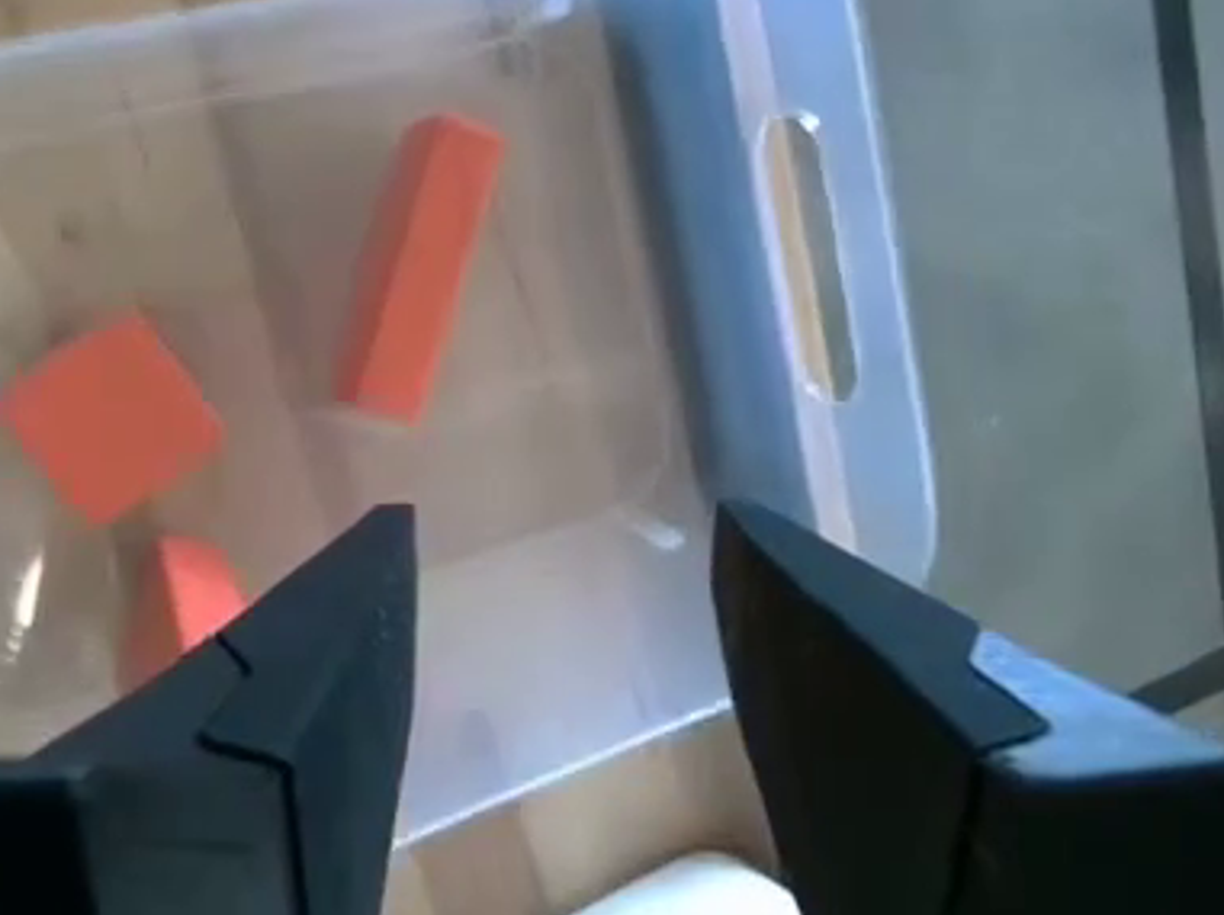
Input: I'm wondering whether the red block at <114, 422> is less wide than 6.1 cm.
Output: Yes.
